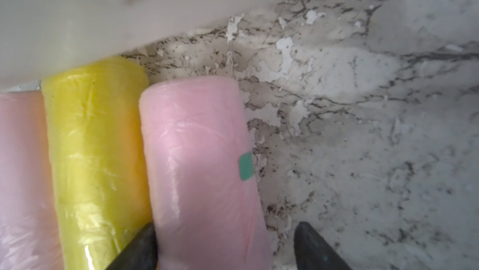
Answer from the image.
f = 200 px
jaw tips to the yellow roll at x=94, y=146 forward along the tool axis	0.6 inches
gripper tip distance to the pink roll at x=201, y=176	1.5 inches
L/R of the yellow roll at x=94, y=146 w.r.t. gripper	left
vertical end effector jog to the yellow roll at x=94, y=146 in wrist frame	1.5 inches up
